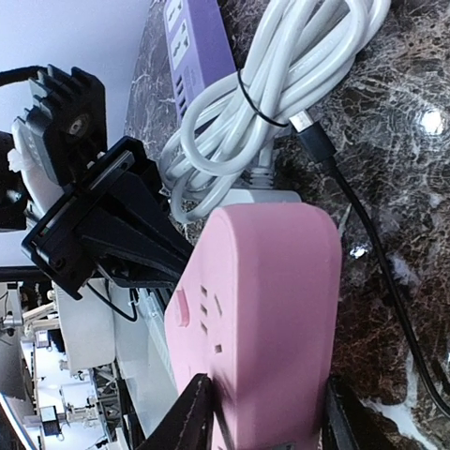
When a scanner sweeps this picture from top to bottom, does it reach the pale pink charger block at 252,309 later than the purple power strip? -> yes
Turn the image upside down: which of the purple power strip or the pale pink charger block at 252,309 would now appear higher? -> the pale pink charger block
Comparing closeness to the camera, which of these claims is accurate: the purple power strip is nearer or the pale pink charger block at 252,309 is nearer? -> the pale pink charger block is nearer
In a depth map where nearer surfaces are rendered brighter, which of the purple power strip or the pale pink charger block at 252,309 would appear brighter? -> the pale pink charger block
